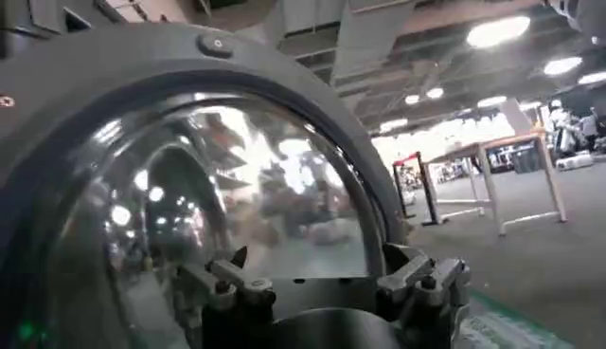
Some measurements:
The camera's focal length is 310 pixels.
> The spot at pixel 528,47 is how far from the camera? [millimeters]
6417 mm.
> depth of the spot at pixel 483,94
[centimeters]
678.0 cm.
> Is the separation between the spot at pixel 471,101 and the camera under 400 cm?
No.
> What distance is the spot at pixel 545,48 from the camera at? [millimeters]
6359 mm.
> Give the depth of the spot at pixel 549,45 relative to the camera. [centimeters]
634.7 cm.
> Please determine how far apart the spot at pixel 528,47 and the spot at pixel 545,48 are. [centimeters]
31.4 cm.
